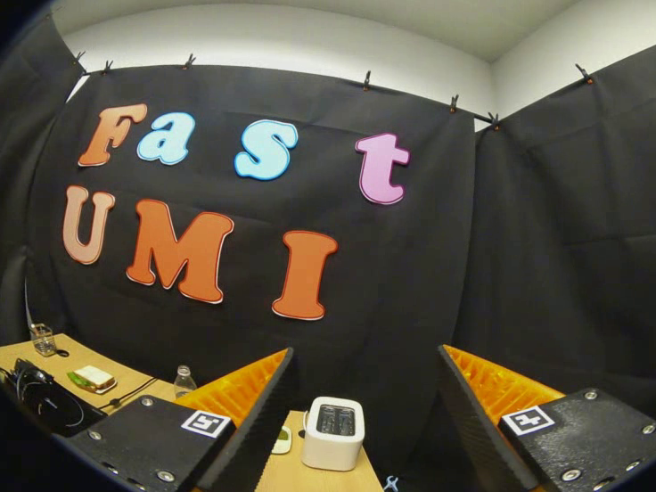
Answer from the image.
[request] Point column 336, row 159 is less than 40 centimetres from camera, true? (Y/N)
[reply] N
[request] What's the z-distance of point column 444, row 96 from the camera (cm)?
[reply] Roughly 139.1 centimetres
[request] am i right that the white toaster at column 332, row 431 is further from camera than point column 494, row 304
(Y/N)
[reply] N
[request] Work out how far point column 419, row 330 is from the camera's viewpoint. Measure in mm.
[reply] Roughly 818 millimetres
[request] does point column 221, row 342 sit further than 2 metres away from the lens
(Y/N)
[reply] N
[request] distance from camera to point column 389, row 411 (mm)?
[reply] Roughly 794 millimetres
